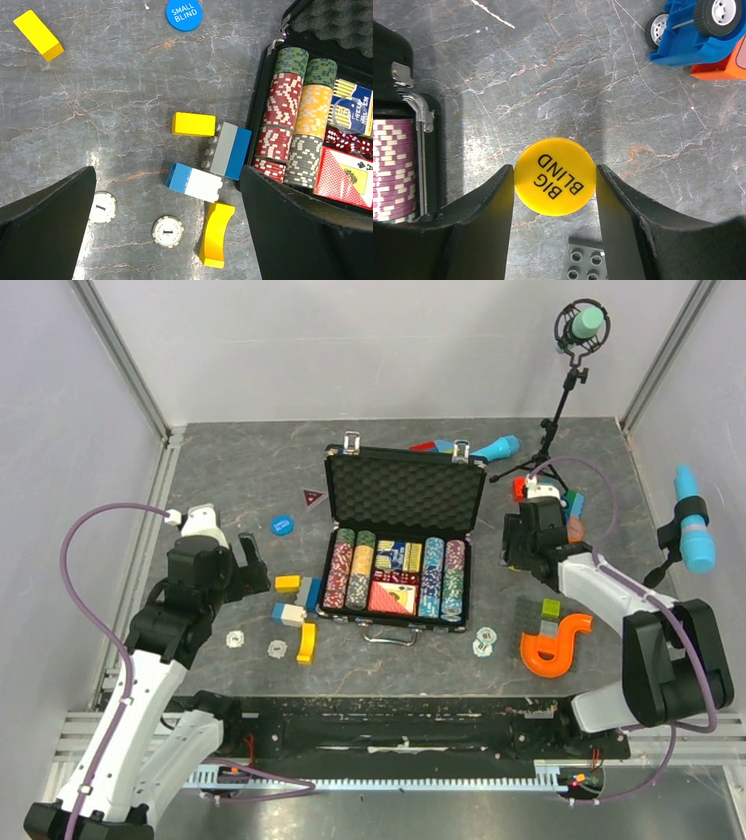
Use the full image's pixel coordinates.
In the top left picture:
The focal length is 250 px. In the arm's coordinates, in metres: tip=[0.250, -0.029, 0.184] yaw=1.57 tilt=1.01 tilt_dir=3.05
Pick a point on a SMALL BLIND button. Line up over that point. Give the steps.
SMALL BLIND button: at (183, 14)
Where the gripper would land: (148, 172)
Gap right in the picture ≈ 0.044 m
Gap up in the picture ≈ 0.211 m
Picture right, in the arm's axes = (cos(yaw), sin(yaw)) = (cos(1.57), sin(1.57)) = (0.001, 1.000)
Picture up, in the arm's axes = (-sin(yaw), cos(yaw)) = (-1.000, 0.001)
Move = gap right * picture right + gap up * picture up = 0.044 * (0.001, 1.000) + 0.211 * (-1.000, 0.001) = (-0.211, 0.044) m
Target = tip + move = (0.250, -0.029) + (-0.211, 0.044) = (0.039, 0.015) m
Length of the move = sqrt((-0.211)^2 + 0.044^2) = 0.216 m
Lined up to begin with (within 0.02 m)? 0.216 >= 0.02, so no
